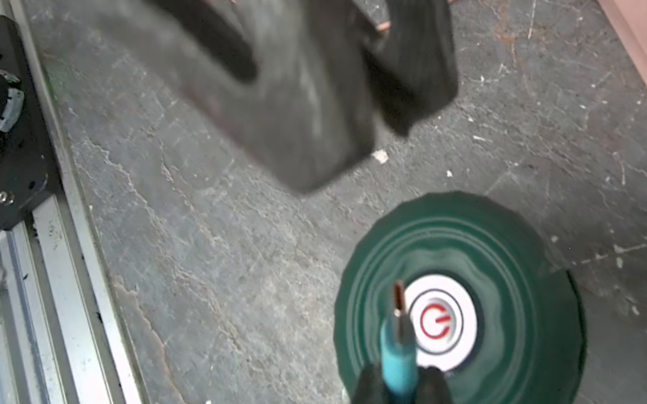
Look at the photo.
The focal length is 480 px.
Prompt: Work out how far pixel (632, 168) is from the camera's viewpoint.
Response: 9.0 inches

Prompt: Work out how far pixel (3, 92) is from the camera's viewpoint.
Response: 16.6 inches

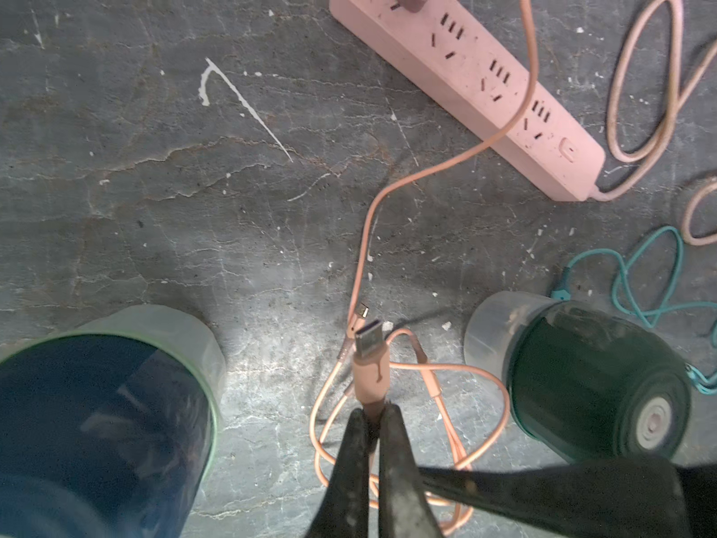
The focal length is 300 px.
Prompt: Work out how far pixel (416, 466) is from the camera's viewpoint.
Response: 2.9 inches

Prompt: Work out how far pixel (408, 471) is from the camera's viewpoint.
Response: 2.9 inches

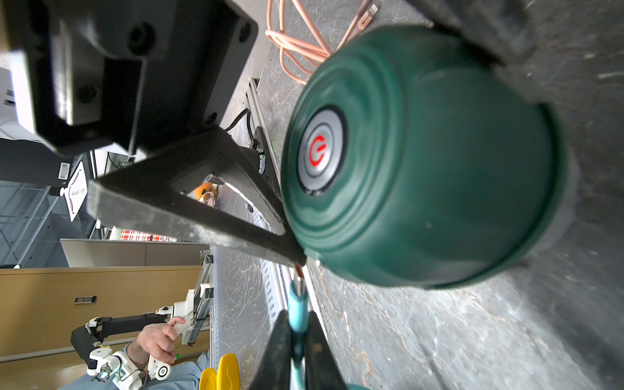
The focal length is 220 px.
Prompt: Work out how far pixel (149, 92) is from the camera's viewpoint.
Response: 3.0 inches

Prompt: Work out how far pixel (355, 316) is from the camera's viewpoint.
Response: 7.9 inches

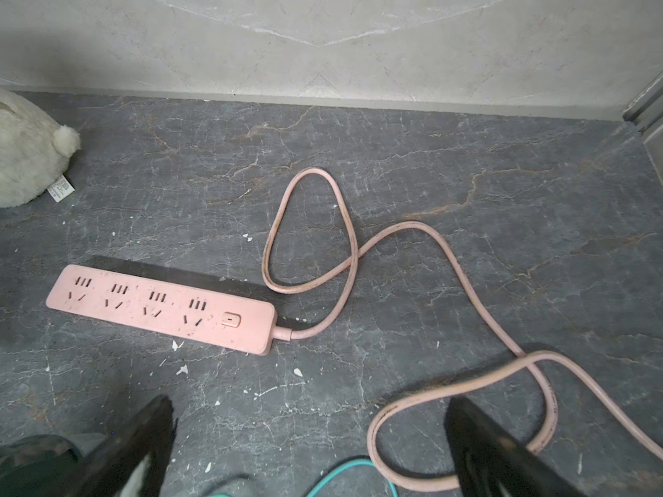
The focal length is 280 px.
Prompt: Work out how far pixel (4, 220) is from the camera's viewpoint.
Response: 12.7 inches

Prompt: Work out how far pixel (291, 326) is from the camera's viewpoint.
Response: 10.9 inches

